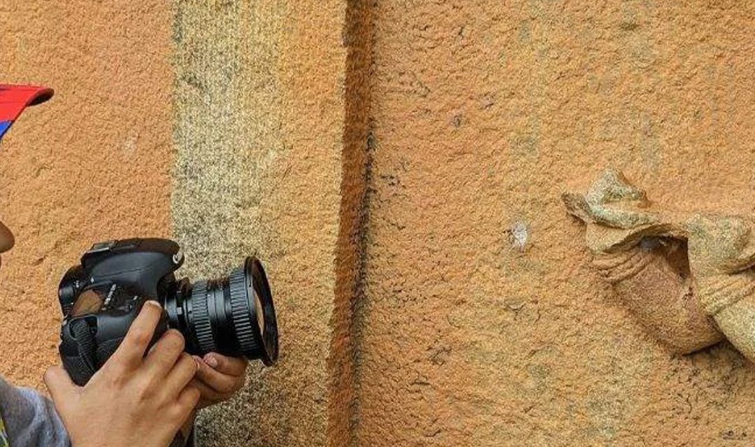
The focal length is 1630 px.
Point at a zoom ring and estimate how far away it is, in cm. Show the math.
Pixel: (242, 313)
Endpoints: (235, 269), (249, 354)
Apparent size = sqrt((249 - 235)**2 + (354 - 269)**2) = 86 px
Actual size ~ 7.1 cm
Distance = focal length * actual size / apparent size = 1630 * 7.1 / 86 = 134.6 cm
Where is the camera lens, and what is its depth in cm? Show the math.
Pixel: (227, 314)
Endpoints: (163, 302), (277, 325)
Apparent size = sqrt((277 - 163)**2 + (325 - 302)**2) = 116 px
Actual size ~ 9.5 cm
Distance = focal length * actual size / apparent size = 1630 * 9.5 / 116 = 133.5 cm
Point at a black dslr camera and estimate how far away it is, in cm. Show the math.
Pixel: (182, 302)
Endpoints: (59, 299), (274, 310)
Apparent size = sqrt((274 - 59)**2 + (310 - 299)**2) = 215 px
Actual size ~ 17.6 cm
Distance = focal length * actual size / apparent size = 1630 * 17.6 / 215 = 133.4 cm
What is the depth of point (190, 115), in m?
1.50
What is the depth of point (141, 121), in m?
1.55
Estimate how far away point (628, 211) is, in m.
1.32
